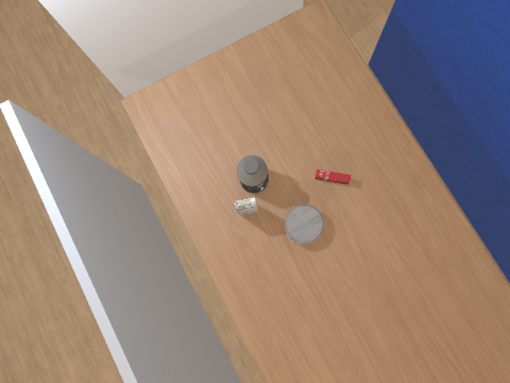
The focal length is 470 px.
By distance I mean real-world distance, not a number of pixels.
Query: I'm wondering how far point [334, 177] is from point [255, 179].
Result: 7.4 inches
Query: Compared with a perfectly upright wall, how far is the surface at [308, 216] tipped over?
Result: 90°
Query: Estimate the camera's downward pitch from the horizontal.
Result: 80°
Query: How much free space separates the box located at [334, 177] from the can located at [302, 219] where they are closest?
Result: 2.6 inches
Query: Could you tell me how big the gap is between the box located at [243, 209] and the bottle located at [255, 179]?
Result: 1.0 inches
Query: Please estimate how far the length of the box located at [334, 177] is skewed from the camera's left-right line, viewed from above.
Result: 10°
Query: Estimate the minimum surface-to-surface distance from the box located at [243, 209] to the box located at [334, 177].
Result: 5.7 inches
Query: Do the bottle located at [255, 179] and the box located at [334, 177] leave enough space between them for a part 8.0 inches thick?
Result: No
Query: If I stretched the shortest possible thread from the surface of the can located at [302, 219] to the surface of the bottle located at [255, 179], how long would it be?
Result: 3.1 inches
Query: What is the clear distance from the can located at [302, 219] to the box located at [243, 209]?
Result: 2.5 inches
